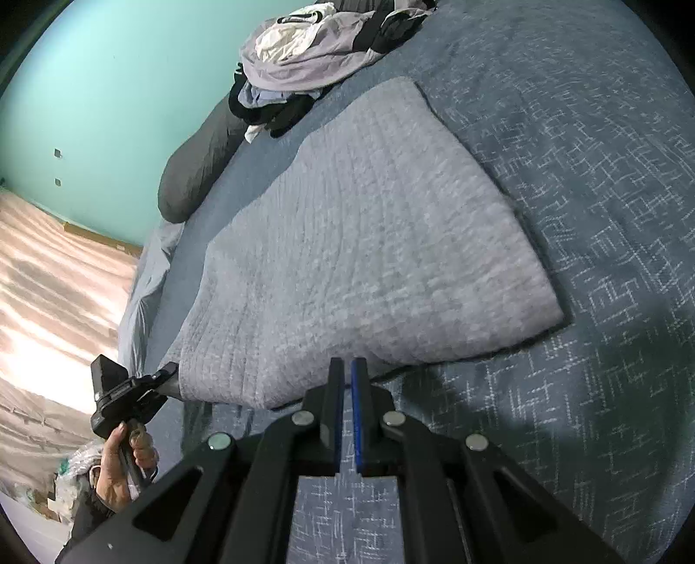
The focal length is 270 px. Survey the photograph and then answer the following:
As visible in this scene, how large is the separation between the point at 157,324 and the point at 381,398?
1062 mm

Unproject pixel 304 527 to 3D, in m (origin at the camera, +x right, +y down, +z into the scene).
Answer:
(-0.032, 0.169, 0.145)

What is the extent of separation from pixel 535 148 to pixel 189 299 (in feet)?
2.199

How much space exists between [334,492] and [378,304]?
0.127 metres

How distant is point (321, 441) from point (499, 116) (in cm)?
23.6

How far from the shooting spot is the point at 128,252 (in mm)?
1459

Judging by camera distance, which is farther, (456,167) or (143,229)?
(143,229)

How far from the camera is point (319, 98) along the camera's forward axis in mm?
433

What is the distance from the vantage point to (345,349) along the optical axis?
0.143 metres

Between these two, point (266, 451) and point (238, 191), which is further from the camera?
point (238, 191)

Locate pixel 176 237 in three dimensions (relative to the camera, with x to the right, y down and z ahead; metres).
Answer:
(-0.827, -0.308, 1.086)

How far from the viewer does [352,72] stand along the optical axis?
35.6cm

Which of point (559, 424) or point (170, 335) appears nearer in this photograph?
point (559, 424)

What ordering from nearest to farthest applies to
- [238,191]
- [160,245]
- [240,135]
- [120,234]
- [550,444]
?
[550,444] < [238,191] < [240,135] < [160,245] < [120,234]

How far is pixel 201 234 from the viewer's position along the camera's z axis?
70.0cm

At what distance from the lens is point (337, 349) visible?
14.5 centimetres

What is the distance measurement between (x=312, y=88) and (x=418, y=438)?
58.2 cm

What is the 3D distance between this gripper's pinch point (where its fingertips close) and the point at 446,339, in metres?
0.050

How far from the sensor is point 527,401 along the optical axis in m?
0.095

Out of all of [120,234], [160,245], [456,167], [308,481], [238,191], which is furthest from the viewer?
[120,234]

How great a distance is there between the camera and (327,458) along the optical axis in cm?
6.6

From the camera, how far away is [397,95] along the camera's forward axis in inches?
7.95

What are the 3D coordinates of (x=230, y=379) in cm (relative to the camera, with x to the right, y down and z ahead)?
(-11.2, 7.6, 23.3)

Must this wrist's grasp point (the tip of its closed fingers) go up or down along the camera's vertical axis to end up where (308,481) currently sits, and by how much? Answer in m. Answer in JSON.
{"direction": "down", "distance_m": 0.094}

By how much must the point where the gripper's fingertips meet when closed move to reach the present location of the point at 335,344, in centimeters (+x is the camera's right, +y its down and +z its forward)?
(-0.7, -1.3, 1.5)

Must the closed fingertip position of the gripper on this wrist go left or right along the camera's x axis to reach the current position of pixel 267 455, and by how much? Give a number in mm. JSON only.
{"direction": "left", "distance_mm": 23}

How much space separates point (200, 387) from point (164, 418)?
385 mm
